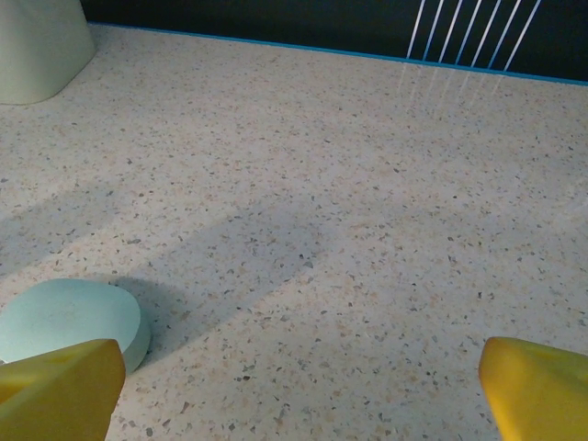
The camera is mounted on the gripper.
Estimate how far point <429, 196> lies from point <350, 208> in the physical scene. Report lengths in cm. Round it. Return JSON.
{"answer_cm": 6}
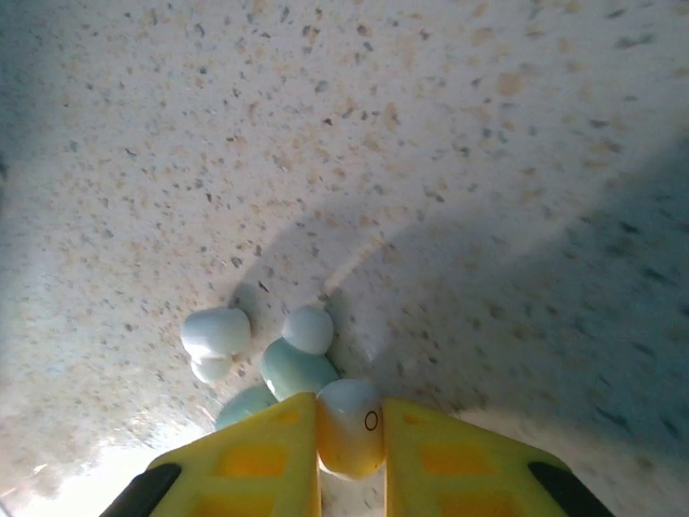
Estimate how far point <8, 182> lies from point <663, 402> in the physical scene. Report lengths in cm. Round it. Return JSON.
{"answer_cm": 27}
